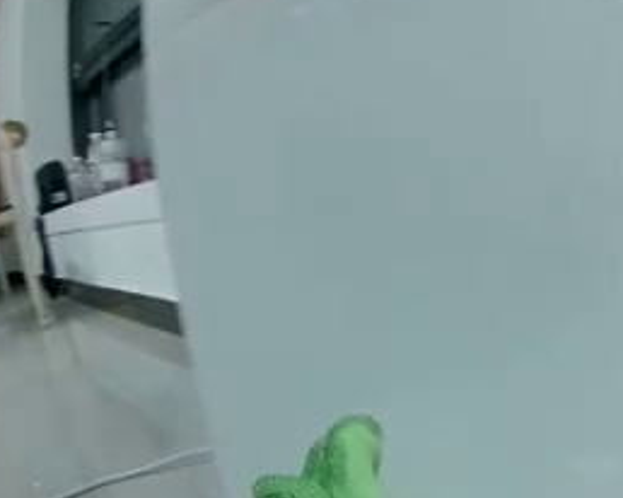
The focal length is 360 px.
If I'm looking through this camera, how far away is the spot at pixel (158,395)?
I'd say 0.598 m.
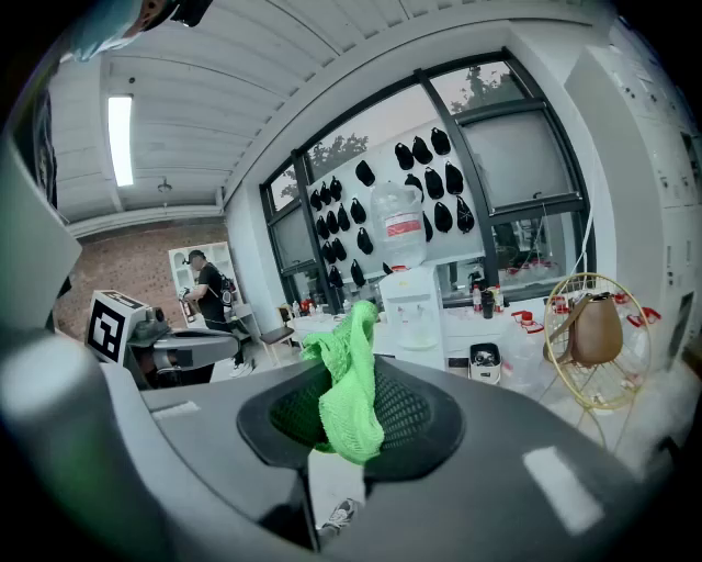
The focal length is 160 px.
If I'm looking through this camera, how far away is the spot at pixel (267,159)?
I'd say 1.778 m.
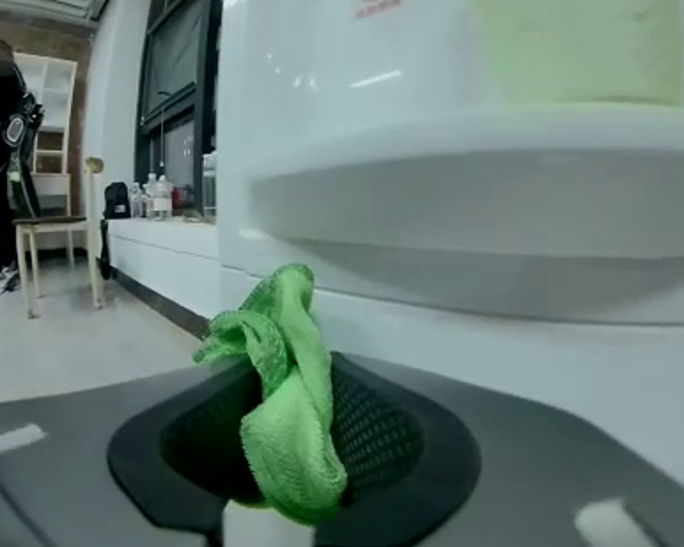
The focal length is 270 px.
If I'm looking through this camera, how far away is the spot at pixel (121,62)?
I'd say 1.107 m.
